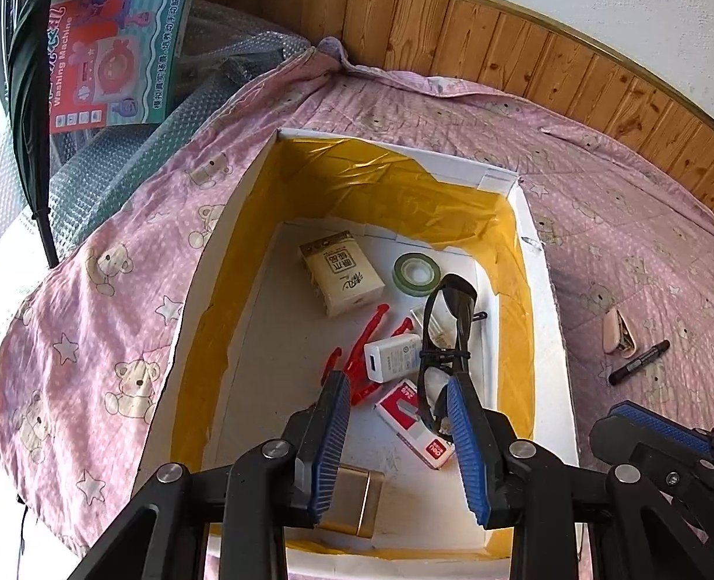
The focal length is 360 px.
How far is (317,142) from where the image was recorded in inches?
11.58

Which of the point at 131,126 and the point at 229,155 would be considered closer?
the point at 229,155

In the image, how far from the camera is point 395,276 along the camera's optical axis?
353mm

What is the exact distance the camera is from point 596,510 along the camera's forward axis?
5.6cm

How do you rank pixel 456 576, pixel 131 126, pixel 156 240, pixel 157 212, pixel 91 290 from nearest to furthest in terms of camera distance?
pixel 456 576, pixel 91 290, pixel 156 240, pixel 157 212, pixel 131 126

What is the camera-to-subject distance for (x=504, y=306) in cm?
29.5

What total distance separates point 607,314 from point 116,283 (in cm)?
54.4

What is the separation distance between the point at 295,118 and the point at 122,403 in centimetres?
44.4

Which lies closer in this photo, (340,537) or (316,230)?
(340,537)

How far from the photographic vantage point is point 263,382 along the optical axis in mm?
286

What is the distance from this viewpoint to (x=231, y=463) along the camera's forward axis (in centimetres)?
24.5

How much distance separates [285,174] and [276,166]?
2.0cm

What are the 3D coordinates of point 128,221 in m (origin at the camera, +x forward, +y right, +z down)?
(0.361, -0.277, -0.080)

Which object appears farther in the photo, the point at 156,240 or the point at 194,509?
the point at 156,240

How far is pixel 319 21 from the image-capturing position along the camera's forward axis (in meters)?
0.555

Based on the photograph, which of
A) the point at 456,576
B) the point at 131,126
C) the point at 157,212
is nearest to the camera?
the point at 456,576

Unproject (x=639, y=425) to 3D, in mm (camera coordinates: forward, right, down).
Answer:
(96, 104, 52)

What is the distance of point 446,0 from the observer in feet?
1.511

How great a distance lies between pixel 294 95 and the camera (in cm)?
52.2

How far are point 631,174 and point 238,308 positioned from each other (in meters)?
0.757

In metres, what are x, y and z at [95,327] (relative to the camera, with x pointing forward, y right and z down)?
(0.272, -0.250, 0.035)

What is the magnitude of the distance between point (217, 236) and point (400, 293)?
18.8 cm

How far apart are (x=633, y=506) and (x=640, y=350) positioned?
16.19 inches
